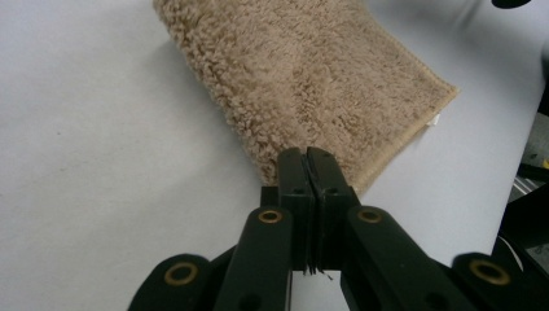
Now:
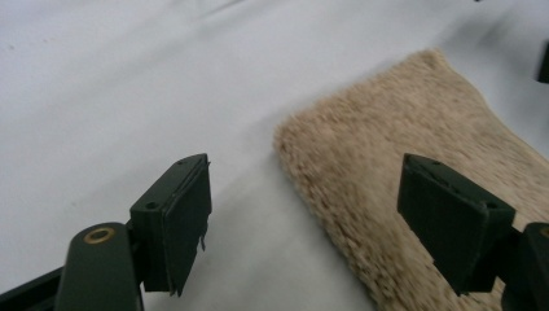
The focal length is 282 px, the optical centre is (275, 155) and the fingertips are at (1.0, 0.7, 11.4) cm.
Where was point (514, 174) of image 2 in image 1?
[381, 62]
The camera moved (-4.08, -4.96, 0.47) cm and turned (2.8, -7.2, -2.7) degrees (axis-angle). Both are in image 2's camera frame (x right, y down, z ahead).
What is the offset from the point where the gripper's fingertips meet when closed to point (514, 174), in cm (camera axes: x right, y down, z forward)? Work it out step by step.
Match in image 1: (381, 62)
Lens distortion: small
Corrected for the turn = (381, 62) rotated by (-2.8, 7.2, 2.7) degrees = (426, 78)
Parallax in y = 78 − 174 = -96 px
Pixels from centre = 78 − 155 = -77 px
Depth = (focal length × move down − pixels from centre × move ahead) ÷ parallax = (282 × (-4.96) − (-77) × 0.47) ÷ (-96) = (-1398.72 − (-36.19)) ÷ (-96) = -1362.53 ÷ (-96) = 14.2 cm
Right of the camera ≈ 12.2 cm
Down from the camera ≈ 0.9 cm
Offset = (right, down, depth) − fingertips = (12.2, 0.9, 14.2) − (1.0, 0.7, 11.4) = (11.2, 0.2, 2.8) cm
Between the fingers? no
